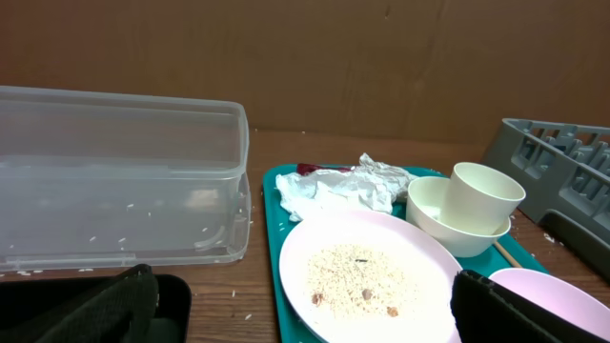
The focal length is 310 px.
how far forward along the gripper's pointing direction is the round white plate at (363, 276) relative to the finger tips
16.0 cm forward.
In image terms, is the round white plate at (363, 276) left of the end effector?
No
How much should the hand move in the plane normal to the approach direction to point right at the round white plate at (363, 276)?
5.8 cm right, then 15.7 cm down.
